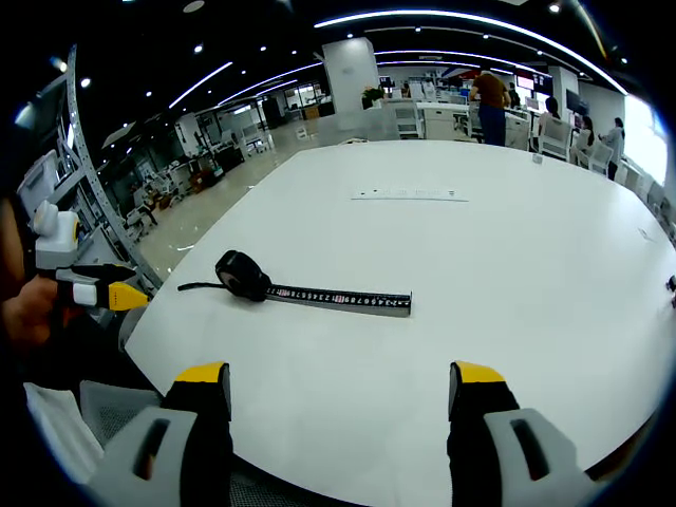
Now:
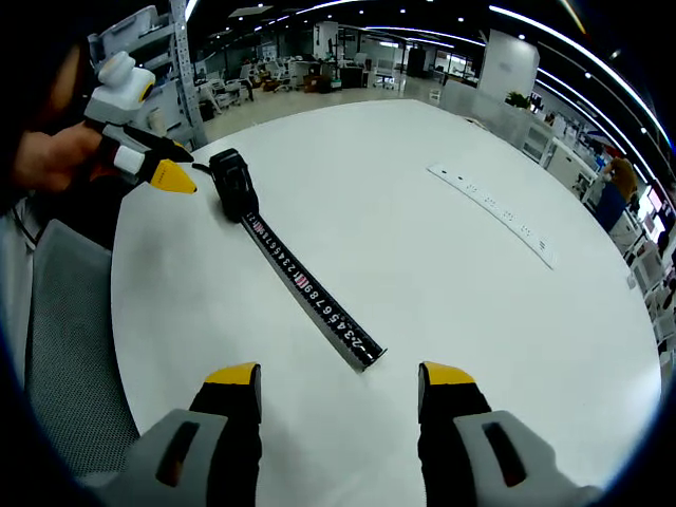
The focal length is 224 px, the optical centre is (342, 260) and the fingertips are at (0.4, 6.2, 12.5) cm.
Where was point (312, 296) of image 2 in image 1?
[352, 301]
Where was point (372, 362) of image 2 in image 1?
[410, 307]
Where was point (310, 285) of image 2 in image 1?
[346, 297]
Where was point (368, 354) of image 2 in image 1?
[404, 302]
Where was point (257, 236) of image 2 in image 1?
[287, 297]
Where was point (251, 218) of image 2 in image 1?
[272, 290]
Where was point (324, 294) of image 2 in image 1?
[358, 294]
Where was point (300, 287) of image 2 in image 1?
[342, 302]
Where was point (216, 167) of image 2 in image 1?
[228, 269]
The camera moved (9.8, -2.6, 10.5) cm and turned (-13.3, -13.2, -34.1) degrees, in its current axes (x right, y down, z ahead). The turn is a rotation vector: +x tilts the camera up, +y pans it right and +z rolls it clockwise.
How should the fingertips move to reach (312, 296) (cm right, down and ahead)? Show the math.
Match in image 1: (352, 301)
Lens distortion: small
Without the rotation = (352, 301) rotated by (13.3, 13.2, 34.1) degrees = (391, 265)
Disparity in x = 391 - 312 = 79 px
Pixels from centre = 391 - 342 = 49 px
Depth = (focal length × move right - pixels from centre × move ahead) / disparity = (224 × 9.8 - 49 × 10.5) / 79 = (2195.2 - 514.5) / 79 = 1680.7 / 79 = 21.3 cm
Right of the camera = (x - centre x) × depth / focal length = (312 - 342) × 21.3 / 224 = -2.9 cm
Down from the camera = (y - centre y) × depth / focal length = (296 - 260) × 21.3 / 224 = 3.4 cm
Offset = (right, down, depth) - fingertips = (-2.9, 3.4, 21.3) - (0.4, 6.2, 12.5) = (-3.3, -2.8, 8.8) cm
Would the fingertips close on that exact spot? no
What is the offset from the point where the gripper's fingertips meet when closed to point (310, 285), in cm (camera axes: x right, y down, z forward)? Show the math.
Match in image 1: (346, 297)
Lens distortion: small
Without the rotation = (346, 297) rotated by (13.3, 13.2, 34.1) degrees = (389, 259)
Disparity in x = 389 - 310 = 79 px
Pixels from centre = 389 - 342 = 47 px
Depth = (focal length × move right - pixels from centre × move ahead) / disparity = (224 × 9.8 - 47 × 10.5) / 79 = (2195.2 - 493.5) / 79 = 1701.7 / 79 = 21.5 cm
Right of the camera = (x - centre x) × depth / focal length = (310 - 342) × 21.5 / 224 = -3.1 cm
Down from the camera = (y - centre y) × depth / focal length = (285 - 260) × 21.5 / 224 = 2.4 cm
Offset = (right, down, depth) - fingertips = (-3.1, 2.4, 21.5) - (0.4, 6.2, 12.5) = (-3.5, -3.8, 9.0) cm
Would the fingertips close on that exact spot? no
